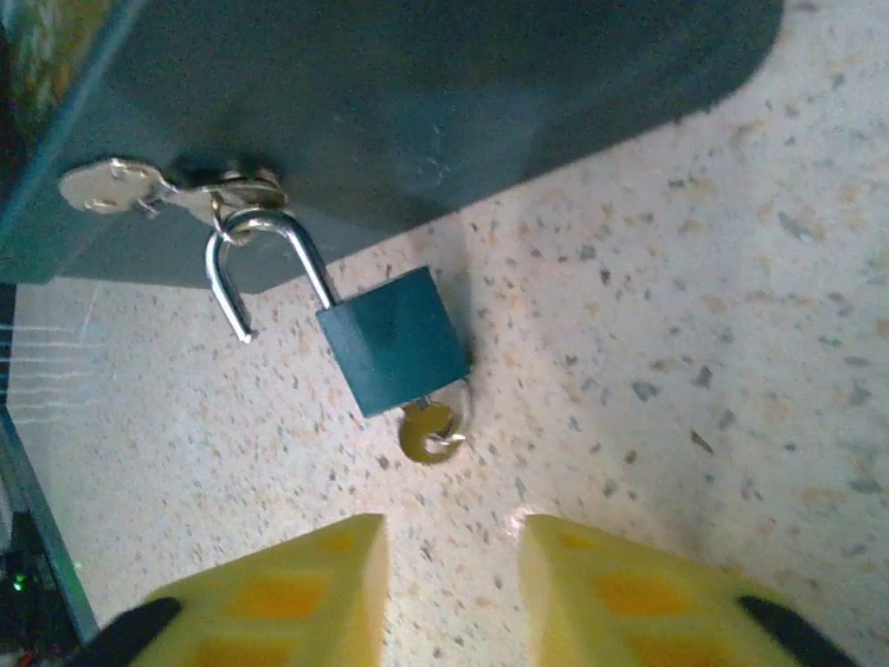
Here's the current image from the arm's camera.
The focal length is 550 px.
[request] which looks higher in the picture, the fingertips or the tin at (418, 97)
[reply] the tin at (418, 97)
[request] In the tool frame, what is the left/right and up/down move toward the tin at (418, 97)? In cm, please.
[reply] left: 0.5 centimetres, then up: 6.9 centimetres
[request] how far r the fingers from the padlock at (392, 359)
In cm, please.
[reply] 3.7 centimetres
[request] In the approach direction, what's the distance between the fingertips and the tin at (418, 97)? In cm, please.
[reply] 1.6 centimetres
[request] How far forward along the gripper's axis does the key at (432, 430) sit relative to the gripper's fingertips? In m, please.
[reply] 0.031 metres
